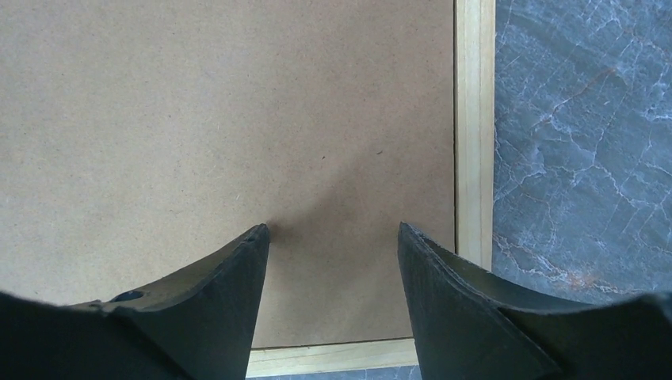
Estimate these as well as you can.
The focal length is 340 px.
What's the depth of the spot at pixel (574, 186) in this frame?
Depth: 16.1 centimeters.
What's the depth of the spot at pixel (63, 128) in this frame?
Depth: 15.0 centimeters.
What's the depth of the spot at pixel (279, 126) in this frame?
Depth: 15.1 centimeters.
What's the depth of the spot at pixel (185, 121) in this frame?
Depth: 15.1 centimeters.
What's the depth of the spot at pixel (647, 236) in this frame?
Depth: 16.7 centimeters.
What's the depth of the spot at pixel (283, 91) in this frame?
Depth: 14.9 centimeters.
